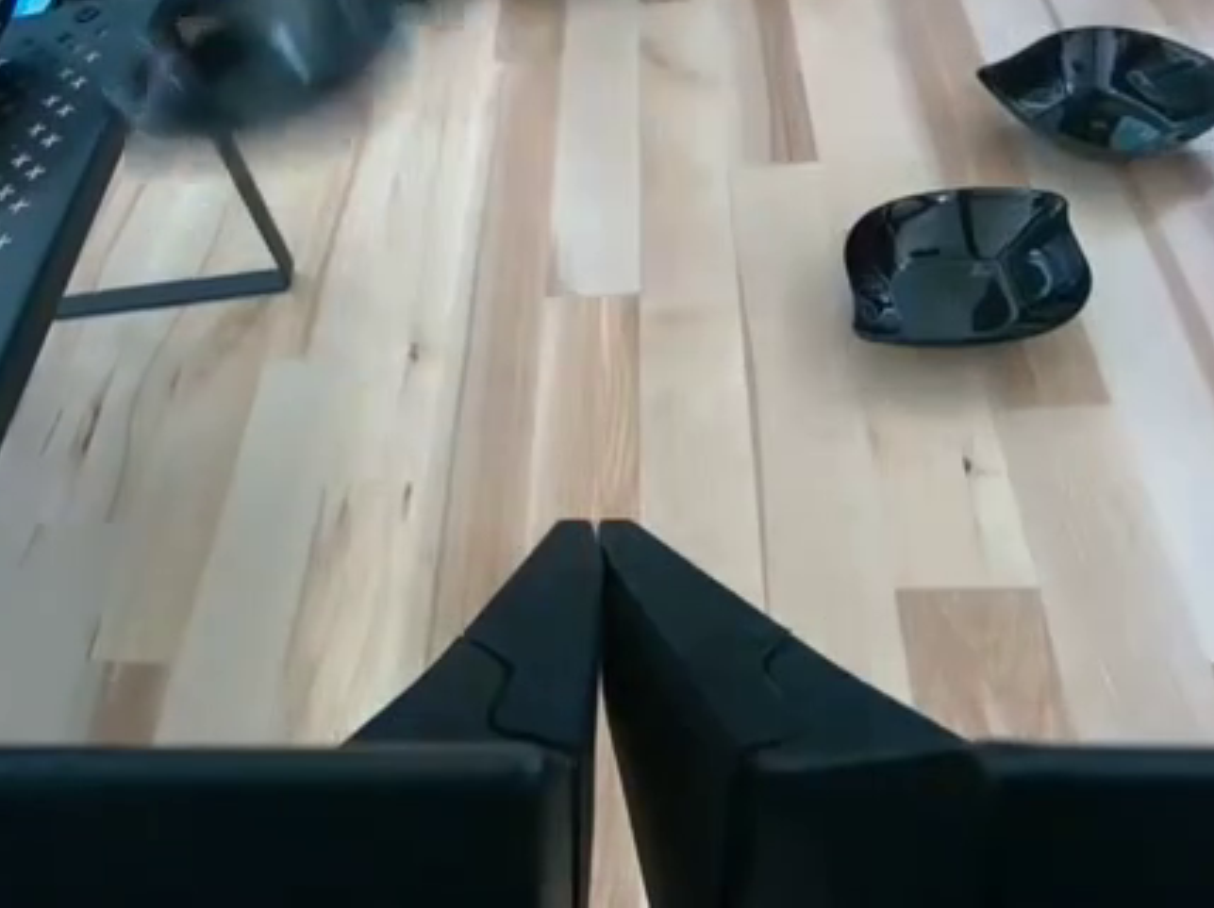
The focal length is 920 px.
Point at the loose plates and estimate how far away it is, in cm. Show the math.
Position in the image: (969, 264)
Opposite edges: (849, 278), (1082, 254)
Span in pixels = sqrt((1082 - 849)**2 + (278 - 254)**2) = 234 px
Physical span ~ 8.9 cm
Distance = focal length * physical span / span in pixels = 920 * 8.9 / 234 = 35.0 cm
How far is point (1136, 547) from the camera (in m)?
0.311
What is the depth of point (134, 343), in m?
0.457
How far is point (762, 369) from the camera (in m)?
0.381
